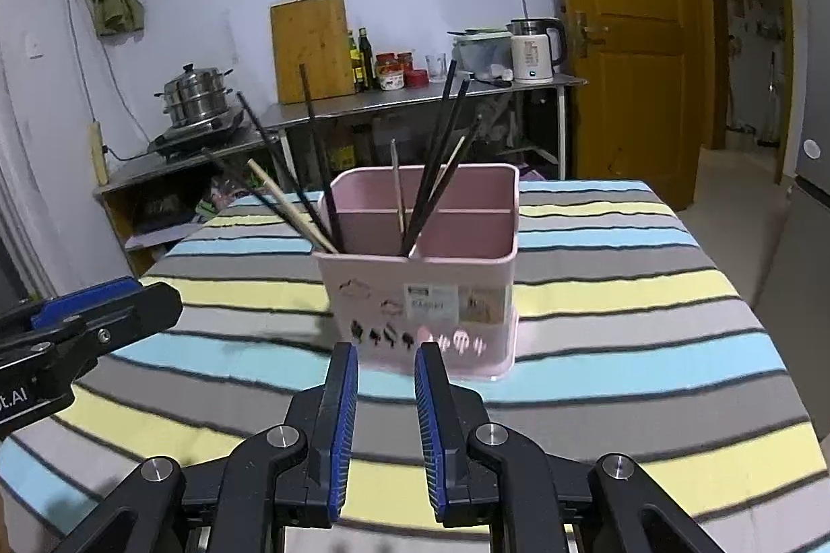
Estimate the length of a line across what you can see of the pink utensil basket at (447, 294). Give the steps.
Physical size ≈ 13.7 cm
Edges: (319, 267), (513, 271)
Size in pixels = √((513 - 319)² + (271 - 267)²) = 194 px
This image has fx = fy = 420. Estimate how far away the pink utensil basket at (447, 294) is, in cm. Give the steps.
Distance from the camera = focal length · physical size / size in pixels = 420 · 13.7 / 194 = 29.7 cm
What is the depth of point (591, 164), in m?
1.568
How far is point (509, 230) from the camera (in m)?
0.281
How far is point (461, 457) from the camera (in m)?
0.075
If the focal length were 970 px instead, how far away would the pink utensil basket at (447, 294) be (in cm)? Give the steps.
Distance from the camera = focal length · physical size / size in pixels = 970 · 13.7 / 194 = 68.5 cm
